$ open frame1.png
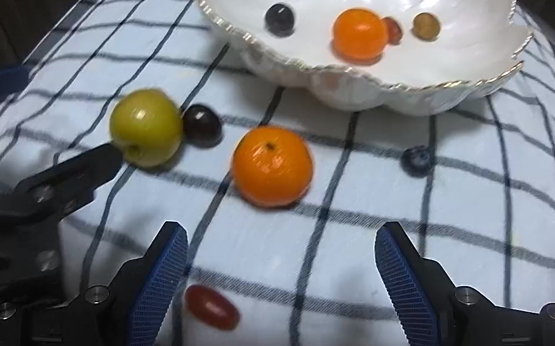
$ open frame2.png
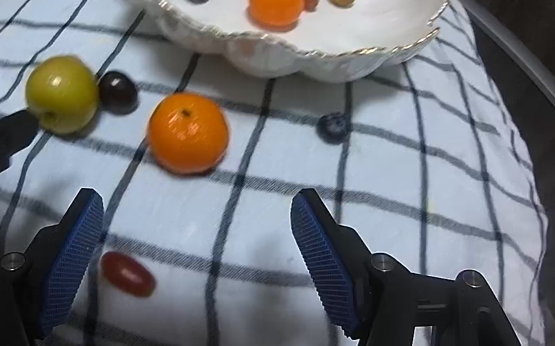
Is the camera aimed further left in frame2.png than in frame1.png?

No

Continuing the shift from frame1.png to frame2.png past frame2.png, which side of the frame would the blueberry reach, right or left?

Left

